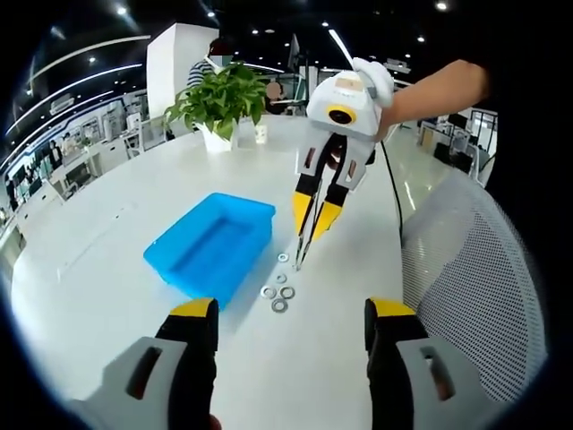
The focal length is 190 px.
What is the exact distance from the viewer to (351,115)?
14.7cm

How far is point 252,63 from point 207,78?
4856mm

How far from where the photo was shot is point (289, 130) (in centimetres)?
99.4

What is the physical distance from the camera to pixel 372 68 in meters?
0.125

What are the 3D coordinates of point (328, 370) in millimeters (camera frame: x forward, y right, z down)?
(141, 39, 156)

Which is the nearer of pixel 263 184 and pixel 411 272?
pixel 411 272

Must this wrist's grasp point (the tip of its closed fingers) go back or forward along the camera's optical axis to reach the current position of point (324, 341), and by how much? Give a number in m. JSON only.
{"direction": "forward", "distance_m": 0.052}

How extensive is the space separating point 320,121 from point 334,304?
210mm

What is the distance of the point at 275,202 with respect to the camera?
15.14 inches

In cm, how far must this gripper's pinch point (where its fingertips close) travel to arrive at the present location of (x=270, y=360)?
9.7

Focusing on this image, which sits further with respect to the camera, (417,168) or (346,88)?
(417,168)

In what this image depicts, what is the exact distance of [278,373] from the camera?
139 millimetres

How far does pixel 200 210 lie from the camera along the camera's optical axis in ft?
0.913

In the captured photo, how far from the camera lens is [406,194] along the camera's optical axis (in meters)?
2.013

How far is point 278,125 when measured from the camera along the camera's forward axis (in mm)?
1133

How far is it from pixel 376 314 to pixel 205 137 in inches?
29.99

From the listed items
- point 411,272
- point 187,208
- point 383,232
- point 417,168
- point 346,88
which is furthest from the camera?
point 417,168

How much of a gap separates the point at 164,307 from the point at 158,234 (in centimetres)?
16.0

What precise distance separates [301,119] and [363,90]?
1.464m

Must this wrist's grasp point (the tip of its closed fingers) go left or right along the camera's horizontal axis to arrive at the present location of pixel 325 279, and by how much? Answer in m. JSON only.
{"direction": "right", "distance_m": 0.043}

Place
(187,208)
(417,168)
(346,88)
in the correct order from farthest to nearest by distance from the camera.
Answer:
1. (417,168)
2. (187,208)
3. (346,88)

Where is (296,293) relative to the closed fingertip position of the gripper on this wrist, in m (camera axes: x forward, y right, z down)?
(0.104, 0.005, 0.037)

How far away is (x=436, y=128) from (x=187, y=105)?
556.7 cm

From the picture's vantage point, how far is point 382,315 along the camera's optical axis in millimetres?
80

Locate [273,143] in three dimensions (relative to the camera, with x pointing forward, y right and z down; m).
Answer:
(0.751, -0.069, -0.301)

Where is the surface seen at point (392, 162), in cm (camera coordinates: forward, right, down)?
(287.9, 180.0, -93.0)

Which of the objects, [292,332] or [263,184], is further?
[263,184]
